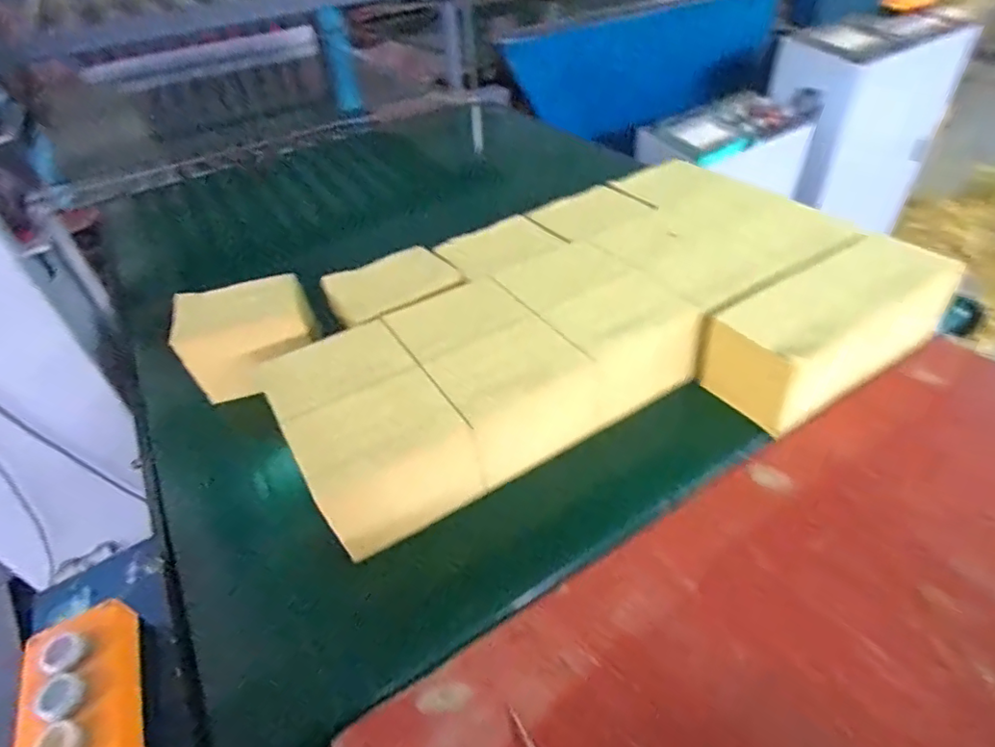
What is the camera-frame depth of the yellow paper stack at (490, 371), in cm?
70.1
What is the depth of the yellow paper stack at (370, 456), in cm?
64.9
